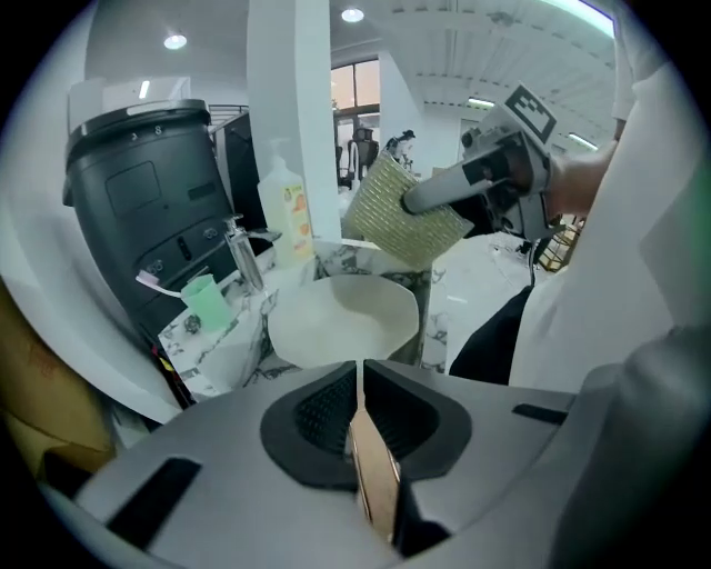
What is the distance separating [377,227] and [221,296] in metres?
0.31

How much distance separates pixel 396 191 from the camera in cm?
15.1

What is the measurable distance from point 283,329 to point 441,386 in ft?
1.15

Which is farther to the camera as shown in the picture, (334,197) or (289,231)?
(334,197)

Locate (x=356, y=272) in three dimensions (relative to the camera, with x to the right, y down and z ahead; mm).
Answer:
(-4, -24, 482)

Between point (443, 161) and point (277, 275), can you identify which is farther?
point (443, 161)

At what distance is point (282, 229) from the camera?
369 mm

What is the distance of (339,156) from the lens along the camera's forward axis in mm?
2358

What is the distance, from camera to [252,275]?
330mm

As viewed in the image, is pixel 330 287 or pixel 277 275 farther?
pixel 330 287

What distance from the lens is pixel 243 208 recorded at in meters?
0.81

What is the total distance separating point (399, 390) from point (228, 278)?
16.49 inches

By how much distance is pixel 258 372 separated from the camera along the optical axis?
0.33m

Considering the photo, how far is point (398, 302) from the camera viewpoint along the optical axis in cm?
38.9

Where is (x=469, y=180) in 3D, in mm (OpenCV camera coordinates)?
(95, -85, 115)

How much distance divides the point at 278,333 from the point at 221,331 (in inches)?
4.43

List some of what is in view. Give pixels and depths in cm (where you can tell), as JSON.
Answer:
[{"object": "black bin", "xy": [146, 190]}, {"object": "white sink", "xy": [346, 317], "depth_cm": 44.2}, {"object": "scrubber", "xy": [406, 217], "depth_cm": 16.2}, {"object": "pump dispenser", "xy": [286, 209], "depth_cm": 34.6}]

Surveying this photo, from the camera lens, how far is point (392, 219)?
16.6 cm
